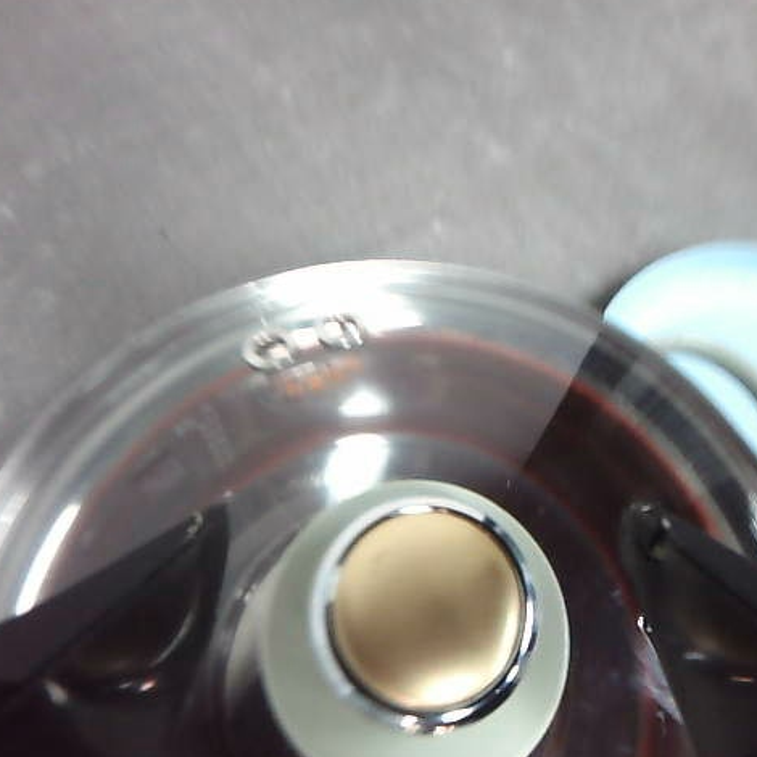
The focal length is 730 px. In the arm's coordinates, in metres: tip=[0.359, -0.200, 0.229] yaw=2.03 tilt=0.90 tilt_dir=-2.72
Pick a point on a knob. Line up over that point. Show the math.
Knob: pixel (427, 611)
Going straight down, the gripper lands at: (421, 566)
Error right in the image ~ 0.001 m
Error up in the image ~ -0.009 m
Image right, in the arm's axes = (cos(yaw), sin(yaw)) = (cos(2.03), sin(2.03)) = (-0.443, 0.896)
Image up, in the arm's axes = (-sin(yaw), cos(yaw)) = (-0.896, -0.443)
Move = error right * image right + error up * image up = 0.001 * (-0.443, 0.896) + (-0.009) * (-0.896, -0.443) = (0.008, 0.005) m
Goal = tip + move = (0.359, -0.200) + (0.008, 0.005) = (0.367, -0.195) m
Distance to move = sqrt(0.008**2 + 0.005**2) = 0.009 m
Lined up already (within 0.02 m)? 0.009 < 0.02, so yes
